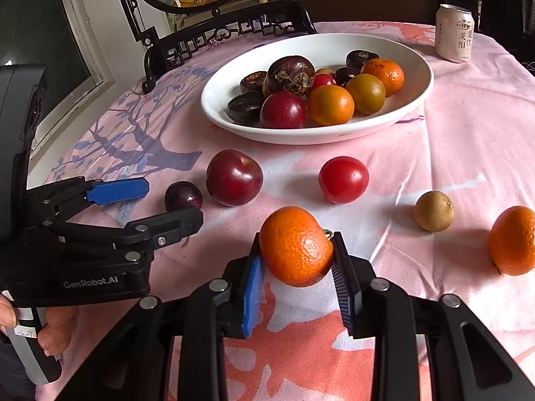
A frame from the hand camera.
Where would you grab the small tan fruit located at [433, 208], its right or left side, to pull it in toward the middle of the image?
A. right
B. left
B.

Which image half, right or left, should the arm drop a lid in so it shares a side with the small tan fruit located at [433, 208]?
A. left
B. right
B.

